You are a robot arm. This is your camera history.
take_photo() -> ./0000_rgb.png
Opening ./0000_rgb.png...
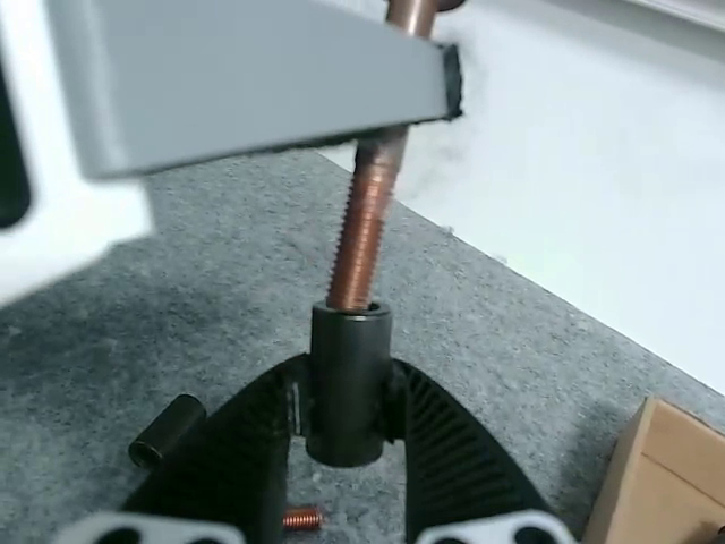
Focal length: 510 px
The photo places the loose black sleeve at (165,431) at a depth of twenty-three centimetres.
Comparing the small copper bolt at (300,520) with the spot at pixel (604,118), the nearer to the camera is the small copper bolt at (300,520).
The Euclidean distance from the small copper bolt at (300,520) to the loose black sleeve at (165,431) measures seven centimetres.
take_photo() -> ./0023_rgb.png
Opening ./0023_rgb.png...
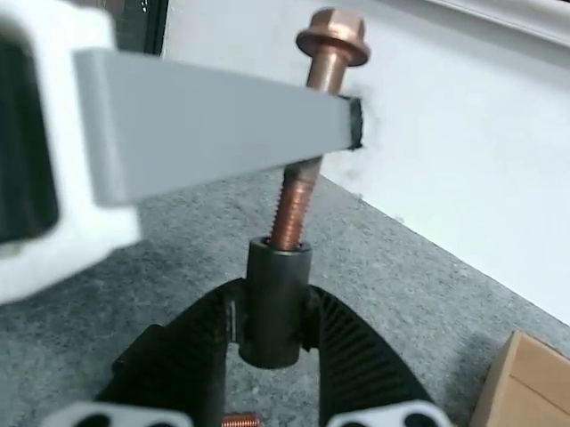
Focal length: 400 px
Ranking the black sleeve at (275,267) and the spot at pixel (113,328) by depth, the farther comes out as the spot at pixel (113,328).
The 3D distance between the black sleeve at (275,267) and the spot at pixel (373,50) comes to forty-four centimetres.
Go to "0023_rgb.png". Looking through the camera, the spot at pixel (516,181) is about forty-two centimetres away.
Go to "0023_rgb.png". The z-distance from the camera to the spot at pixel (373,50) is forty-eight centimetres.
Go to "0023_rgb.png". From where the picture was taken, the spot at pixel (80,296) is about twenty-eight centimetres away.
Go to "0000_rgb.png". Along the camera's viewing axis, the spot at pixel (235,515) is eight centimetres out.
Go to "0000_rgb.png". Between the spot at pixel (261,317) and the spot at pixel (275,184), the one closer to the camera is the spot at pixel (261,317).
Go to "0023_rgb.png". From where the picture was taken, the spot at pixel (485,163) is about forty-four centimetres away.
